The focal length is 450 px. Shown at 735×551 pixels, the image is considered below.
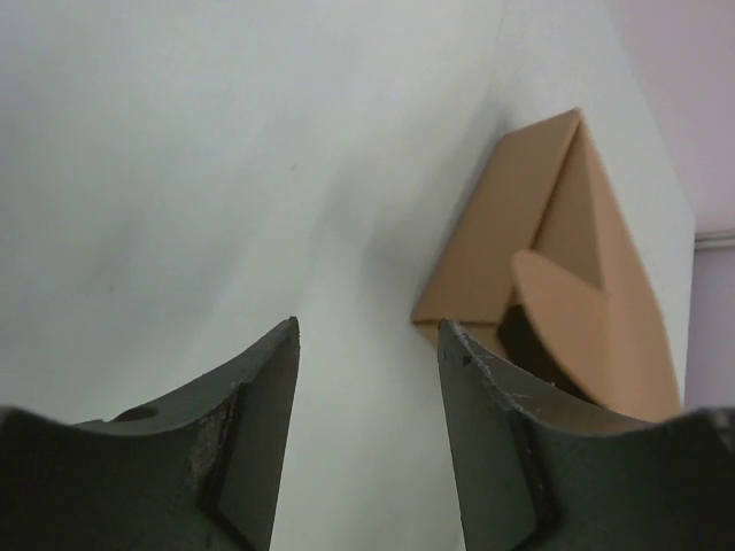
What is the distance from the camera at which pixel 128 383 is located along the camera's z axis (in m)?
0.17

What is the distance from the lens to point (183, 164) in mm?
182

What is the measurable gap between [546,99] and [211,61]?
13.12 inches

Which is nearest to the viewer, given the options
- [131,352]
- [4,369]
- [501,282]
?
[4,369]

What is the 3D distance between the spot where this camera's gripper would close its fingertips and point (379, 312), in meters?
0.11

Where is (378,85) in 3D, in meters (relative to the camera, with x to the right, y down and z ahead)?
(0.004, -0.114, 0.263)

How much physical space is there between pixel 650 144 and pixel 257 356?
72.8 cm

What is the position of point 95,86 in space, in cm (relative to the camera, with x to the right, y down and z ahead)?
(-10.0, -7.0, 16.1)

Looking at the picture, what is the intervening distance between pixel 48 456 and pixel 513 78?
1.354ft

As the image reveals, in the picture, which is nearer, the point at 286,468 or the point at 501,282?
the point at 286,468

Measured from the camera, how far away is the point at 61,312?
0.15 meters

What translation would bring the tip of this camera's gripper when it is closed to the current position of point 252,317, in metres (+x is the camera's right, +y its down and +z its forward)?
(-0.052, -0.001, 0.051)

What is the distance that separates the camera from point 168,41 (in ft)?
0.59

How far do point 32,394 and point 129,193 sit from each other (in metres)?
0.08

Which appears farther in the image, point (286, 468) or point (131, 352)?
point (286, 468)

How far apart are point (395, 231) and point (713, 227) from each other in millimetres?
871

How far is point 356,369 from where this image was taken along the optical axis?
24.3 cm

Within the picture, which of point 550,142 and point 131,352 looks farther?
point 550,142

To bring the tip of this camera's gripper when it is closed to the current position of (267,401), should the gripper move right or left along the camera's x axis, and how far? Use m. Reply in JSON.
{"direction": "left", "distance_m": 0.023}

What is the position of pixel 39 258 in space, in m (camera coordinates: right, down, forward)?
(-0.110, -0.007, 0.148)

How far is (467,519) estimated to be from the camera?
0.11 m

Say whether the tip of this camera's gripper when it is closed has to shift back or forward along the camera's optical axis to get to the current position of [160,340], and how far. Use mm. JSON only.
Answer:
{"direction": "forward", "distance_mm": 24}

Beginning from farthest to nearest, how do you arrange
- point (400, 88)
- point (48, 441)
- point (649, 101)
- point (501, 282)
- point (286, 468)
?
1. point (649, 101)
2. point (400, 88)
3. point (501, 282)
4. point (286, 468)
5. point (48, 441)

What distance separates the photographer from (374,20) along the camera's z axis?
26.3 cm

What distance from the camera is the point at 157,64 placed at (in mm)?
176

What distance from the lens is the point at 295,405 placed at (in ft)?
0.70

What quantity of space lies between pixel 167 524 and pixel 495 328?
19.6 cm
